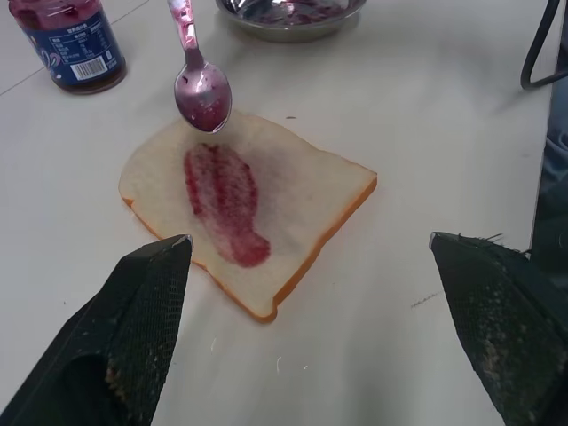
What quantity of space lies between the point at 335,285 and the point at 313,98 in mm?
154

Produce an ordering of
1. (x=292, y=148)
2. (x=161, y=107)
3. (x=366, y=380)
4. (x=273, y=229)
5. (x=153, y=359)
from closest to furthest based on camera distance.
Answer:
(x=153, y=359) → (x=366, y=380) → (x=273, y=229) → (x=292, y=148) → (x=161, y=107)

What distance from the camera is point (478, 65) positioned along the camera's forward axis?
290 millimetres

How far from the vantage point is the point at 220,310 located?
17.5 cm

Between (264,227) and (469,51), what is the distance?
253mm

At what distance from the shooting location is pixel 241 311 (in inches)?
6.87

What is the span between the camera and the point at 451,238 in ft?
0.302

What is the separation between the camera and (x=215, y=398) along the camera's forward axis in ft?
0.497

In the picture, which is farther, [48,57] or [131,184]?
[48,57]

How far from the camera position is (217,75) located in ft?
0.653

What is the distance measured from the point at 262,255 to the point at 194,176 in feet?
0.228

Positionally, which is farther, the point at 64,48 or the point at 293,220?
the point at 64,48

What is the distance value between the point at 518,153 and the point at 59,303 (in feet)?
0.949

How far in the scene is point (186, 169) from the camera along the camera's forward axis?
217mm

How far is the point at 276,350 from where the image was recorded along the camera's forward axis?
0.163 meters

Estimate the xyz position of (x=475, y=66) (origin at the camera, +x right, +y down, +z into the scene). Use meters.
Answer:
(0.158, -0.124, 0.290)

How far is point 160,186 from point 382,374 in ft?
0.519

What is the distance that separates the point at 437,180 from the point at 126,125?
0.220 meters

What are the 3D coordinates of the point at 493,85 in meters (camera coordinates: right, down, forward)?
(0.164, -0.102, 0.274)

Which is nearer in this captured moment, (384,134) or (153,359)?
(153,359)

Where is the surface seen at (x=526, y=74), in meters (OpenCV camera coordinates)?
(0.185, -0.108, 0.266)

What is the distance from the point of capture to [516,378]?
67mm

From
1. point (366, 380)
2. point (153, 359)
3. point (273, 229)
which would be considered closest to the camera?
point (153, 359)
